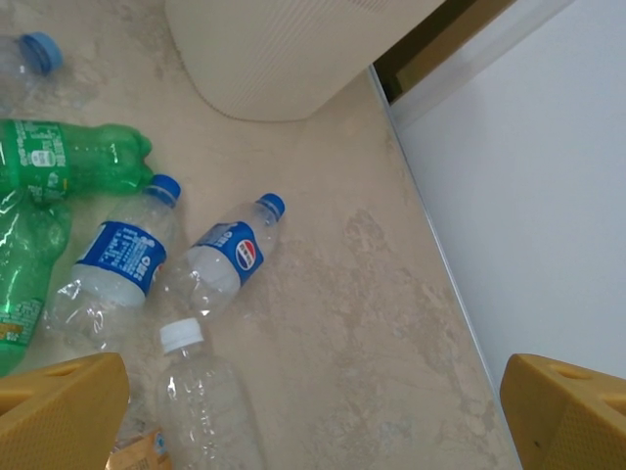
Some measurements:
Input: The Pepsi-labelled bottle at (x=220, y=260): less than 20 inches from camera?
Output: yes
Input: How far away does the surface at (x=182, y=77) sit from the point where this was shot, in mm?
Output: around 453 millimetres
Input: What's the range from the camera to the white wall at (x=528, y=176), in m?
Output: around 0.610 metres
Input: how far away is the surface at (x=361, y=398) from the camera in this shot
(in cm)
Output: around 42.8 centimetres
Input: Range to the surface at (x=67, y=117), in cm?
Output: around 35.4 centimetres
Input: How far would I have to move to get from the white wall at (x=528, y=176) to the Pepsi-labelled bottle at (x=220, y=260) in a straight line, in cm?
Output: around 52.3 centimetres
